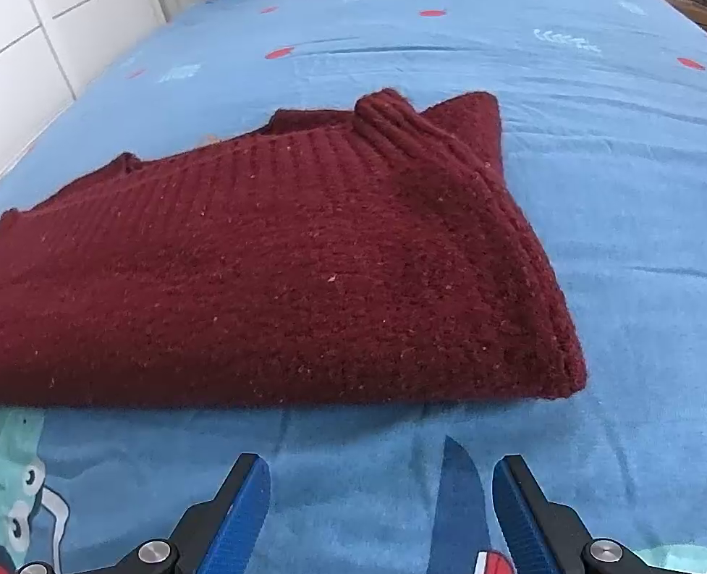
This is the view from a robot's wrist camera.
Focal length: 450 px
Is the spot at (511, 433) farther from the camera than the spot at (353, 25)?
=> No
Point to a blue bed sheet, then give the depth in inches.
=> (646, 155), 10.4in
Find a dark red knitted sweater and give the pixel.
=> (248, 279)
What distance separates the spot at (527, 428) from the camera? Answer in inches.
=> ~6.1in
